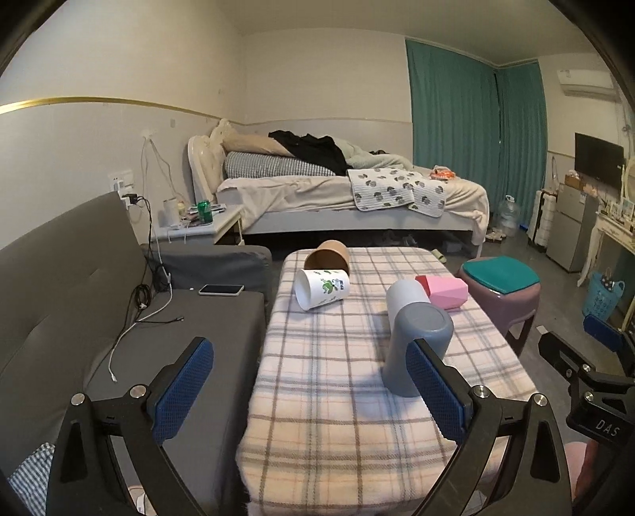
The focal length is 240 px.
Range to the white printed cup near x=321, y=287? 39.9 centimeters or so.
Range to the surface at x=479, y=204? 143.8 centimeters or so.
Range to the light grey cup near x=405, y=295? 33.7 centimeters or so.
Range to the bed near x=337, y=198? 150.8 centimeters or so.
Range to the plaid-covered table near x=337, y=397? 26.4 centimeters or so.
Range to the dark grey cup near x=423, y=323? 22.8 centimeters or so.
